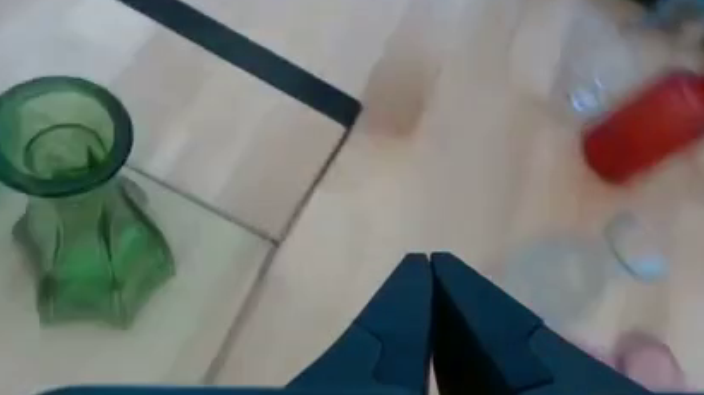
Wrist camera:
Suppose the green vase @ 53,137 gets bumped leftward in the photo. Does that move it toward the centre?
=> No
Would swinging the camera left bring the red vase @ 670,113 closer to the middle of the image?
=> No
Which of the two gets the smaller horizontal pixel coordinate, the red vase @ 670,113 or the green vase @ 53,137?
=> The green vase
